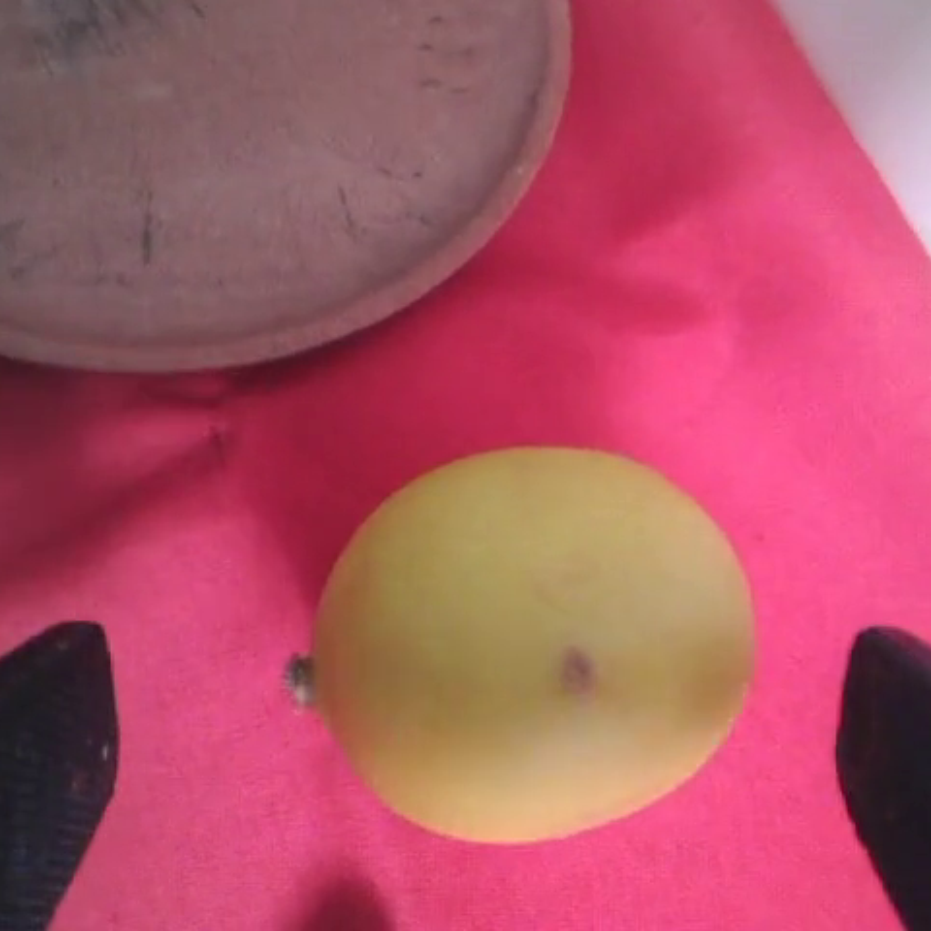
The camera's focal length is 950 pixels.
Which one, the yellow lemon or the red cloth at pixel 712,291, is closer to the gripper's fingertips?
The yellow lemon
Judging by the photo, are the gripper fingertips left of the brown plate at pixel 191,158 or right of it?
Right
When the brown plate at pixel 191,158 is moved over to the yellow lemon, does it end up farther from the camera or closer to it?
Closer
is the yellow lemon down or up from the brown plate at pixel 191,158 in the frame
Down
